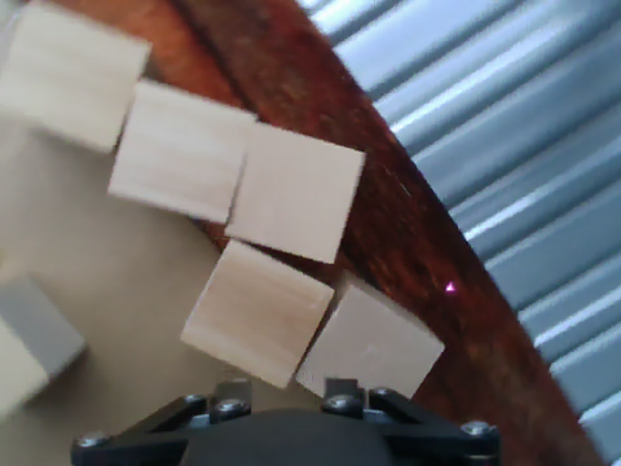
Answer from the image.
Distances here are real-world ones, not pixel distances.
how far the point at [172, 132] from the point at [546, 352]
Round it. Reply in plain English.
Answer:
Straight line: 26 cm.
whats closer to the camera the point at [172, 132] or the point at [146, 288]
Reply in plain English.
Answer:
That would be the point at [172, 132].
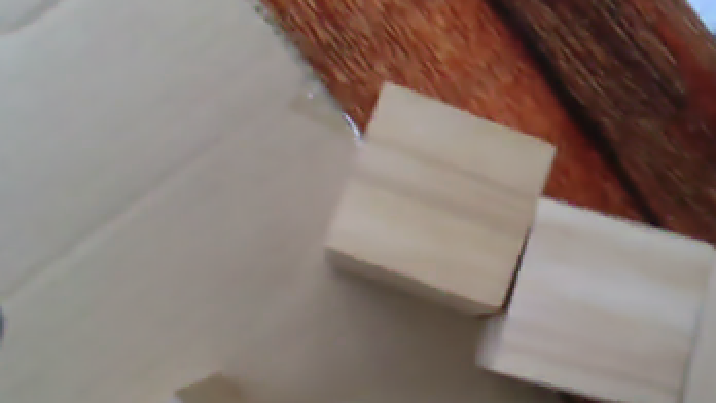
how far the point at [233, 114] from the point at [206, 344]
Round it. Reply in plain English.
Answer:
Straight line: 9 cm.
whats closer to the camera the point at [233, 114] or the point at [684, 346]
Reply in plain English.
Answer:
That would be the point at [684, 346].
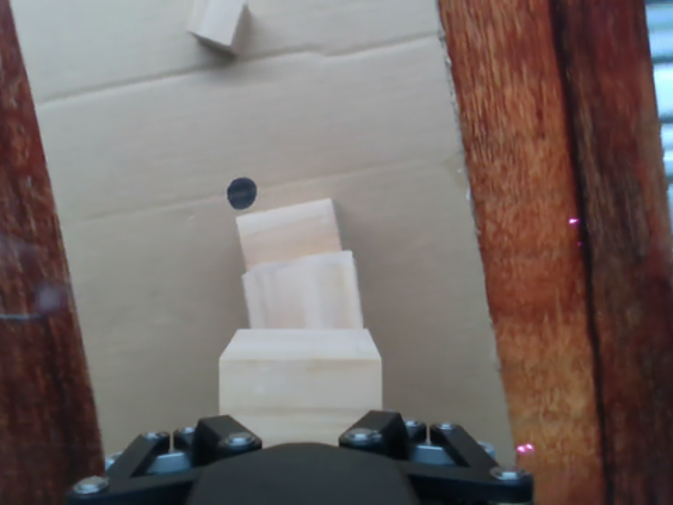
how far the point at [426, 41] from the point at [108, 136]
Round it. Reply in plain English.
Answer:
Straight line: 23 cm.
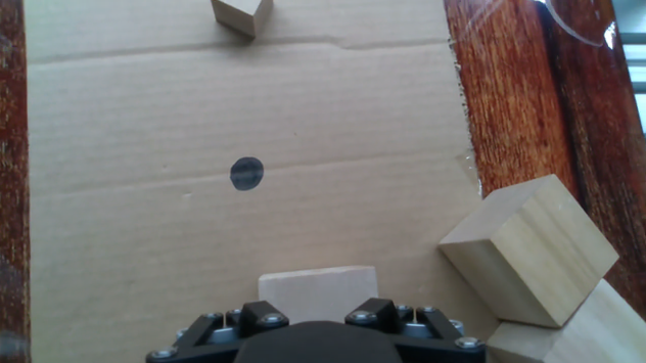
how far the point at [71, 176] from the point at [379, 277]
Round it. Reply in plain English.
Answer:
Straight line: 20 cm.
